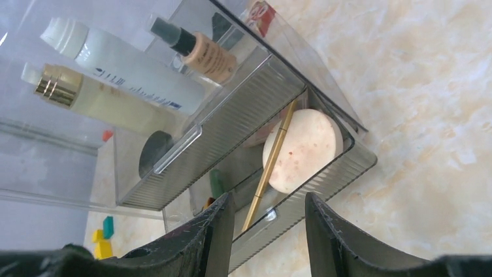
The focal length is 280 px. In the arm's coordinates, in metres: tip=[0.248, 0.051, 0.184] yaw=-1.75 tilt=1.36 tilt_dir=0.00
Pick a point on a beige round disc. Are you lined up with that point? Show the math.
Beige round disc: pixel (312, 144)
Going straight down, the gripper lands at: (389, 236)
Offset right in the picture ≈ -0.033 m
Offset up in the picture ≈ 0.081 m
Picture right, in the arm's axes = (cos(yaw), sin(yaw)) = (cos(-1.75), sin(-1.75)) = (-0.178, -0.984)
Picture up, in the arm's axes = (-sin(yaw), cos(yaw)) = (0.984, -0.178)
Move = offset right × picture right + offset up × picture up = -0.033 × (-0.178, -0.984) + 0.081 × (0.984, -0.178) = (0.086, 0.018) m
Goal = tip + move = (0.248, 0.051) + (0.086, 0.018) = (0.334, 0.069) m
Distance to move = √(0.086² + 0.018²) = 0.088 m
Lined up (within 0.02 m)? 0.088 ≥ 0.02, so no
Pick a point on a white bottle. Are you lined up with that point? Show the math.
White bottle: pixel (112, 60)
Going straight down, the gripper lands at: (389, 236)
Offset right in the picture ≈ -0.161 m
Offset up in the picture ≈ 0.157 m
Picture right, in the arm's axes = (cos(yaw), sin(yaw)) = (cos(-1.75), sin(-1.75)) = (-0.178, -0.984)
Picture up, in the arm's axes = (-sin(yaw), cos(yaw)) = (0.984, -0.178)
Move = offset right × picture right + offset up × picture up = -0.161 × (-0.178, -0.984) + 0.157 × (0.984, -0.178) = (0.183, 0.130) m
Goal = tip + move = (0.248, 0.051) + (0.183, 0.130) = (0.431, 0.181) m
Distance to move = √(0.183² + 0.130²) = 0.224 m
Lined up (within 0.02 m)? 0.224 ≥ 0.02, so no
